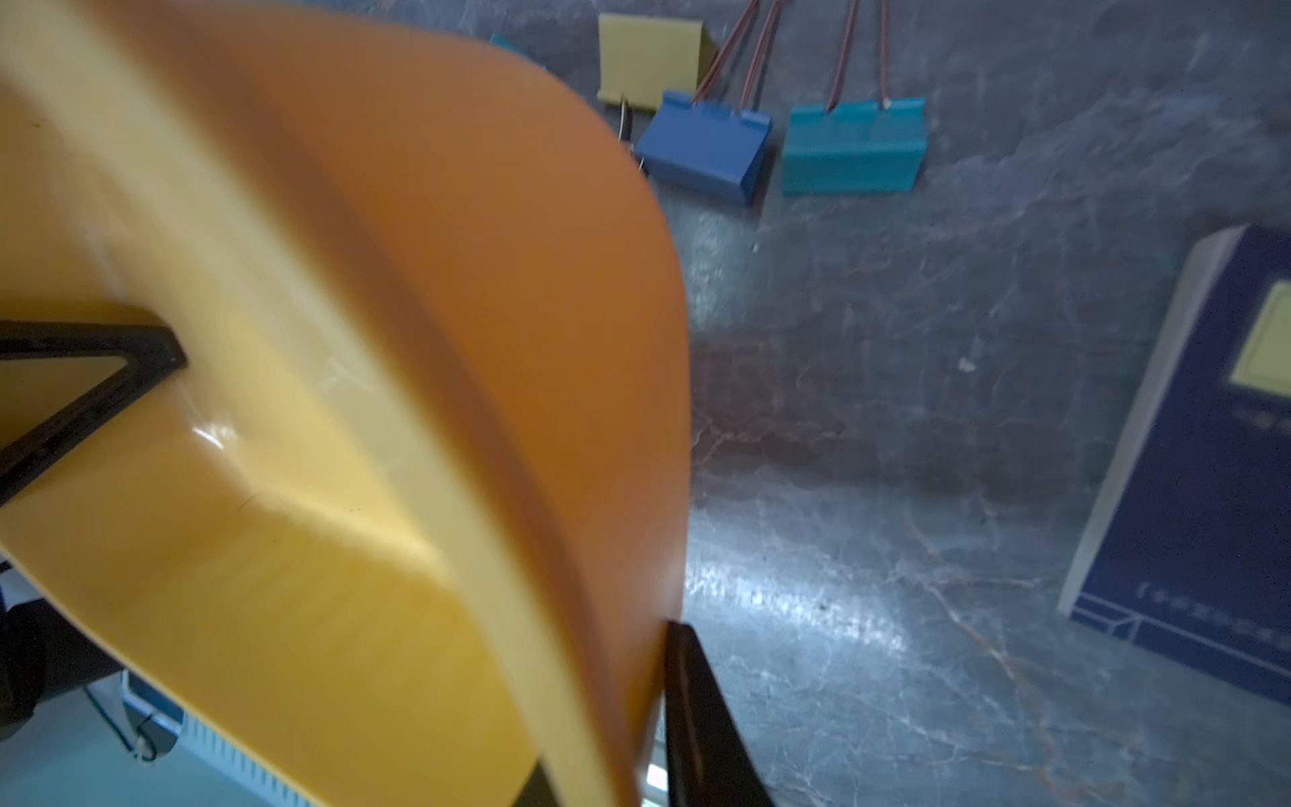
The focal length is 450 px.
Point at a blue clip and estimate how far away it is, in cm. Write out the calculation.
Location: (701, 146)
Opposite edges: (647, 129), (762, 162)
Span in pixels = sqrt((762 - 647)^2 + (162 - 129)^2) = 120 px
Real span: about 5.3 cm
Depth = focal length * real span / span in pixels = 450 * 5.3 / 120 = 19.9 cm
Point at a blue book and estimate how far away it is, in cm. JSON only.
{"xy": [1140, 564], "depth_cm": 15.3}
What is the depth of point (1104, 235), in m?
0.16
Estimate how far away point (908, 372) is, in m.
0.18
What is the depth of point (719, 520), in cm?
21.1
